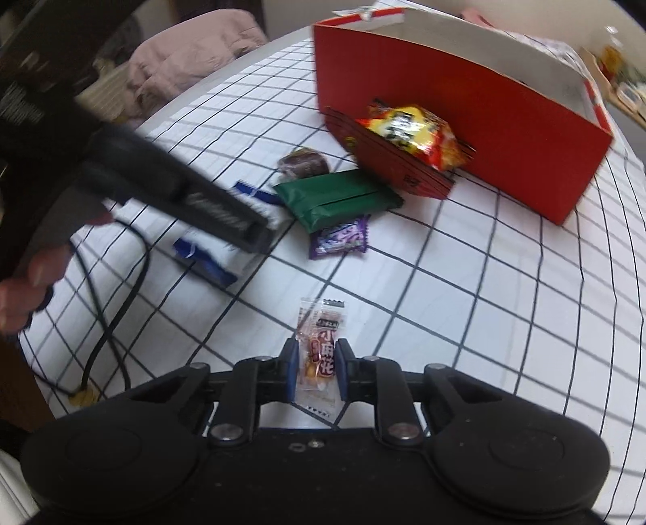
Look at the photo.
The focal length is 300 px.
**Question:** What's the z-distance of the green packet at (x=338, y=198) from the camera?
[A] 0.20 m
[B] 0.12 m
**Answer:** A

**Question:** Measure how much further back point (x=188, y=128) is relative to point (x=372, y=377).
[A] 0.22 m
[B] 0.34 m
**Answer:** A

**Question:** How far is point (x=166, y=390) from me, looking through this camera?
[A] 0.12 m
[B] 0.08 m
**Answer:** B

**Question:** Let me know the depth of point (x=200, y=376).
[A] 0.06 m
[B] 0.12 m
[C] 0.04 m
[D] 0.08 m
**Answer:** D

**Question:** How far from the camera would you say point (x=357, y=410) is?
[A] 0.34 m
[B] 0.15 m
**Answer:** B

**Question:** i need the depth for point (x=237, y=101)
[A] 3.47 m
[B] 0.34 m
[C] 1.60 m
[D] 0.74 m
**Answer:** B

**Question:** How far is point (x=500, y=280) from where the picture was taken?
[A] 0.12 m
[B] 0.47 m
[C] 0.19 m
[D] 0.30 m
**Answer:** C

